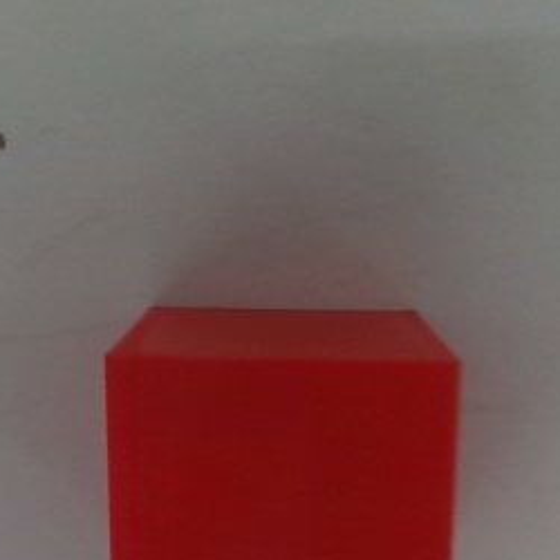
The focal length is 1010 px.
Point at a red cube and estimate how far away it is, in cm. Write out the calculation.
Location: (281, 496)
Edge pixels: (109, 498), (453, 502)
Size in pixels = √((453 - 109)² + (502 - 498)²) = 344 px
Actual size ≈ 4.5 cm
Depth = focal length · actual size / size in pixels = 1010 · 4.5 / 344 = 13.2 cm
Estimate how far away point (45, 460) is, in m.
0.189
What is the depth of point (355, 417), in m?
0.130
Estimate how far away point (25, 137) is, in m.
0.177
